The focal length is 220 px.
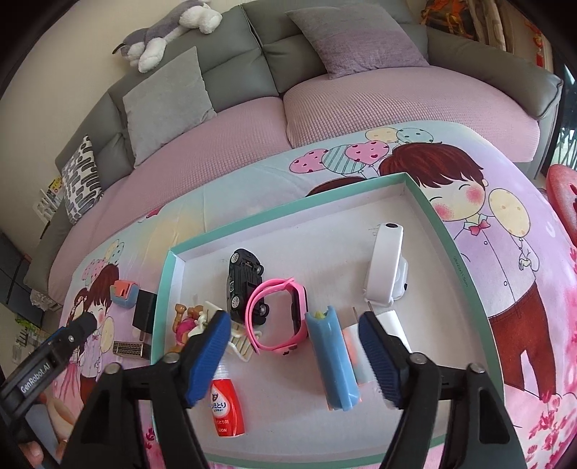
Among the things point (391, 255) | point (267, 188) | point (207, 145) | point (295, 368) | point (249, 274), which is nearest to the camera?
point (391, 255)

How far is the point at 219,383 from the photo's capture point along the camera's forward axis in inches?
6.12

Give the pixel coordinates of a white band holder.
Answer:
(386, 267)

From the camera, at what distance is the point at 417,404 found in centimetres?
4.8

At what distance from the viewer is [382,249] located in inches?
5.62

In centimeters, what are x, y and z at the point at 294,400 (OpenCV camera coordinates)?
(0.1, 11.5, 14.9)

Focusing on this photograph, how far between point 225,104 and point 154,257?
0.706 m

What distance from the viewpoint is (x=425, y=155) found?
23.3 cm

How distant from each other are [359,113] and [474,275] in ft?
1.236

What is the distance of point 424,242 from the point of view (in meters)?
0.181

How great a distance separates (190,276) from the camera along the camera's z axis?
255 millimetres

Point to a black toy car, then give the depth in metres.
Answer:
(245, 285), 0.189 metres

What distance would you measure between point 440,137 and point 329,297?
294mm

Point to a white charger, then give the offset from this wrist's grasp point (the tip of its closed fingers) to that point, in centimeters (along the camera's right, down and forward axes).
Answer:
(391, 325), offset (6.5, 1.1, 0.4)

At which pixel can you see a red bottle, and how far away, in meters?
(225, 404), 0.144 meters

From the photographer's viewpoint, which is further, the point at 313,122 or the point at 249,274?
the point at 313,122

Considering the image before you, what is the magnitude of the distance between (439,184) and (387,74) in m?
0.543

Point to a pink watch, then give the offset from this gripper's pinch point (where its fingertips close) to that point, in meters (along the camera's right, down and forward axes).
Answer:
(278, 318), offset (-0.014, 0.019, 0.062)

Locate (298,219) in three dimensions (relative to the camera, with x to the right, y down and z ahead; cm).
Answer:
(0.7, -3.8, 23.6)

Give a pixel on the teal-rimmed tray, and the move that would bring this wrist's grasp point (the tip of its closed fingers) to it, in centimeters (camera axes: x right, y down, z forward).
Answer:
[281,213], offset (-1.2, -8.0, 10.0)

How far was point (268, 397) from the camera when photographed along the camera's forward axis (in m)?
0.156

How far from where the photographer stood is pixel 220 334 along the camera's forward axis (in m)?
0.097

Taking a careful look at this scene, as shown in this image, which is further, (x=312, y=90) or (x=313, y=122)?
(x=312, y=90)
